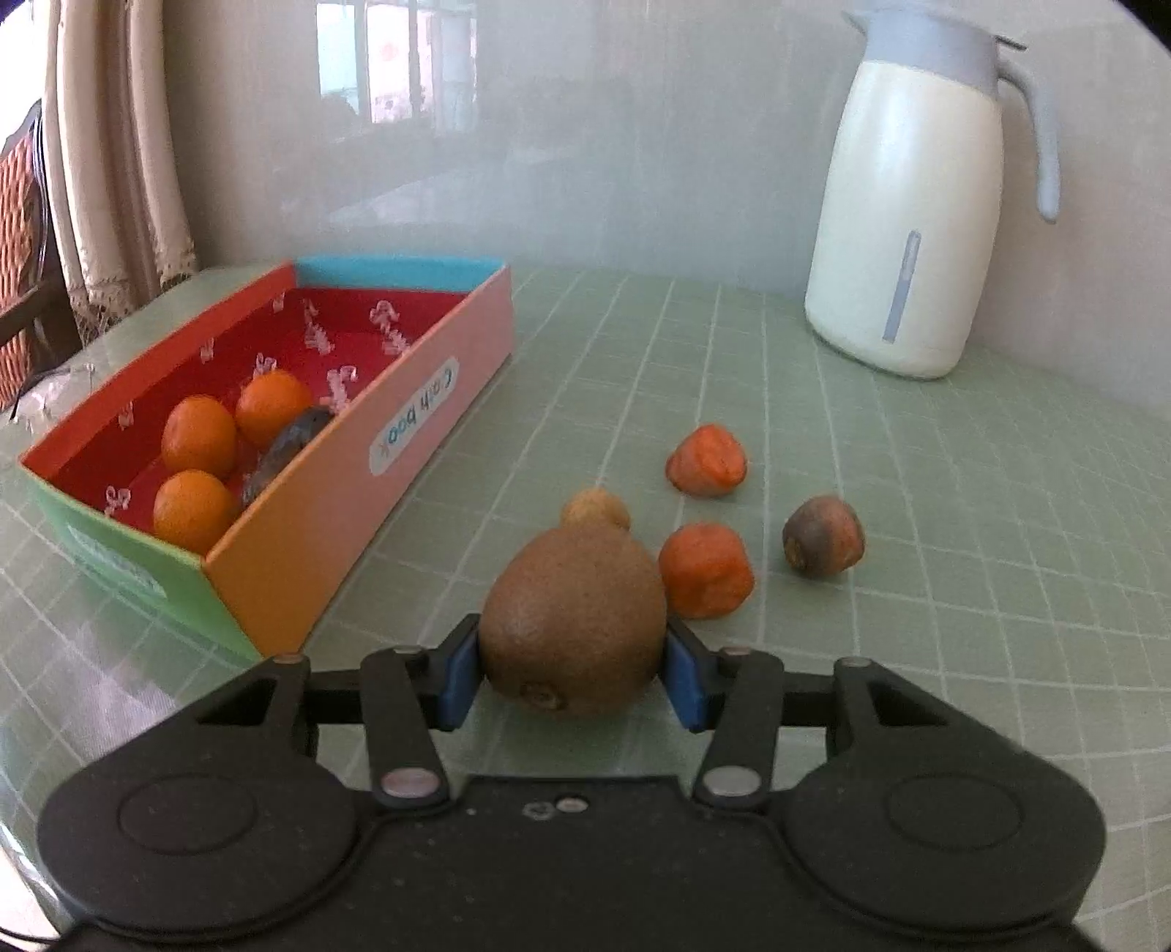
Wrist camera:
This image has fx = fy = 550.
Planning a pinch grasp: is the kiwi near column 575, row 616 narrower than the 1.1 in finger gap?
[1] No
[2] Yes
1

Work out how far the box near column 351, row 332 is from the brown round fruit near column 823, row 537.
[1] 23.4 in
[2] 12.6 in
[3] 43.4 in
2

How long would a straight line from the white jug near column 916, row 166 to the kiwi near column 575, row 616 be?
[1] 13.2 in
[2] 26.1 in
1

